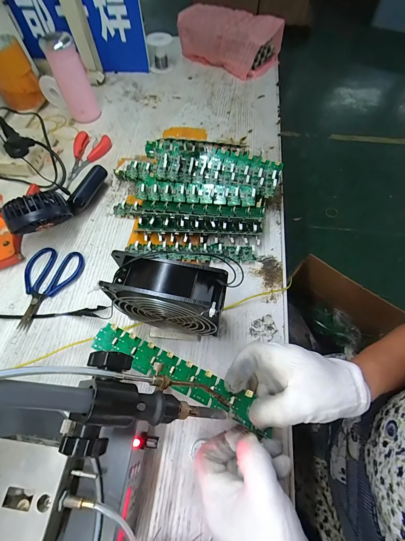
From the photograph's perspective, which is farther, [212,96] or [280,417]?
[212,96]

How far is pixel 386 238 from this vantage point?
3.896 feet

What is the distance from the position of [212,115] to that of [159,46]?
23.5 cm

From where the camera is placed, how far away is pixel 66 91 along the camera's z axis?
19.78 inches

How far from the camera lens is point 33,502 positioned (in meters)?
0.190

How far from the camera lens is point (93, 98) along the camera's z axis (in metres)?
0.542

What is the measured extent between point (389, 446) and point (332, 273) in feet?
2.257

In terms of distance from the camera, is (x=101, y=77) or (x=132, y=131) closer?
(x=132, y=131)

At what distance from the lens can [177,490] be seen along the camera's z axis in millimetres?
262

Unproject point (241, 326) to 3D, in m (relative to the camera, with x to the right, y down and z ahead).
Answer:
(0.053, 0.076, 0.342)

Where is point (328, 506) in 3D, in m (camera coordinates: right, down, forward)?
(0.196, 0.366, 0.395)

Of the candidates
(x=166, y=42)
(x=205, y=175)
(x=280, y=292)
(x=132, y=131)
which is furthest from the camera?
(x=166, y=42)

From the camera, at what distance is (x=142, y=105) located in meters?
0.578

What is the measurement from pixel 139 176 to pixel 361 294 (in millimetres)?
810

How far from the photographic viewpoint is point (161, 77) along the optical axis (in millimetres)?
626

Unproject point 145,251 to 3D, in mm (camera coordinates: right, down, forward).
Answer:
(-88, -30, 392)

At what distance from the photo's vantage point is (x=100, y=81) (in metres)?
0.618

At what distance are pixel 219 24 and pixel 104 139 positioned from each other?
0.370 m

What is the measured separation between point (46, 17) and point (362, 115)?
2.285m

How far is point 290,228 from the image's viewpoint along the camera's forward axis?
1221mm

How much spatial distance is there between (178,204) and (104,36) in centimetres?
49.7

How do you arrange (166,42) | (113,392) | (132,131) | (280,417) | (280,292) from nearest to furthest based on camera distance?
(113,392)
(280,417)
(280,292)
(132,131)
(166,42)

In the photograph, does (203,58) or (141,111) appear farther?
(203,58)
